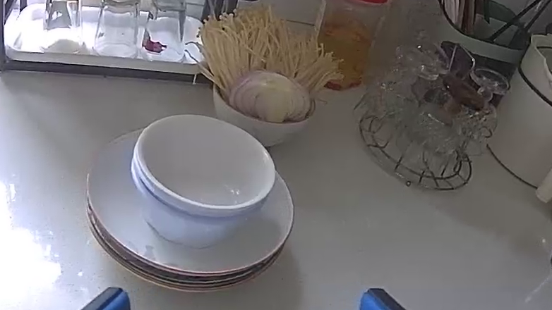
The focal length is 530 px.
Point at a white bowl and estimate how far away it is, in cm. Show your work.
Location: (202, 164)
Opposite edges: (135, 144), (271, 189)
Size in the image = sqrt((271 - 135)**2 + (189 - 144)**2) = 143 px
True size ~ 12.0 cm
Depth = focal length * true size / size in the image = 530 * 12.0 / 143 = 44.5 cm
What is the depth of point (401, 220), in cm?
58.9
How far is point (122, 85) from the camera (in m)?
0.65
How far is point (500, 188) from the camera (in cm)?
68.9
